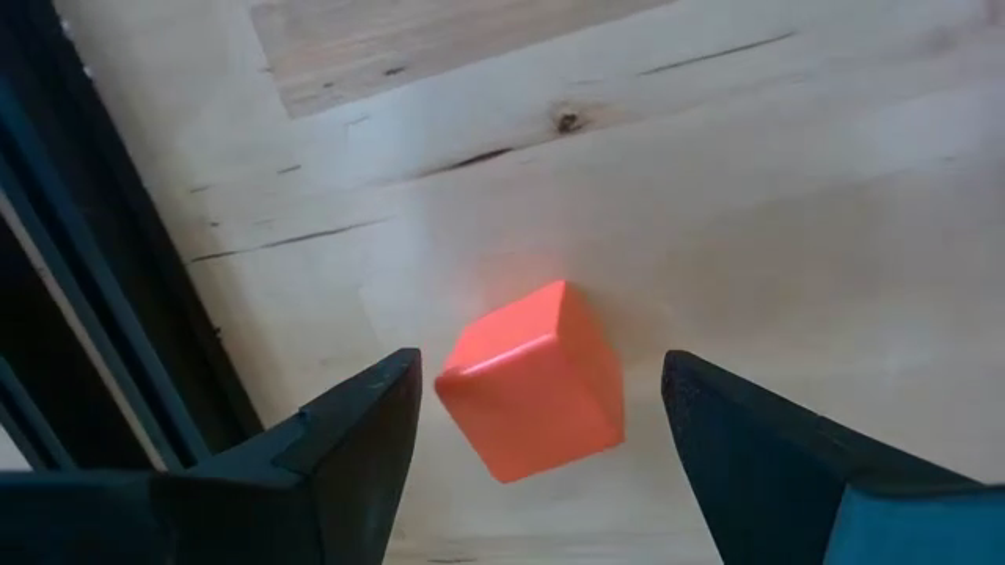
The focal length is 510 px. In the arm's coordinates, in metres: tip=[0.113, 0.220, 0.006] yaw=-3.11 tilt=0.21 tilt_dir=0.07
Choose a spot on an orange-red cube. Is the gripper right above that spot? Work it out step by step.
Orange-red cube: pixel (534, 382)
Where the gripper would land: (552, 375)
Error right in the image: about -0.003 m
Error up in the image: about 0.003 m
Image right, in the arm's axes = (cos(yaw), sin(yaw)) = (cos(-3.11), sin(-3.11)) = (-1.000, -0.032)
Image up, in the arm's axes = (-sin(yaw), cos(yaw)) = (0.032, -1.000)
Move = error right * image right + error up * image up = -0.003 * (-1.000, -0.032) + 0.003 * (0.032, -1.000) = (0.003, -0.003) m
Target = tip + move = (0.113, 0.220) + (0.003, -0.003) = (0.116, 0.217) m
Distance to move = sqrt(0.003^2 + (-0.003)^2) = 0.004 m
Lined up (within 0.02 m)? 0.004 < 0.02, so yes
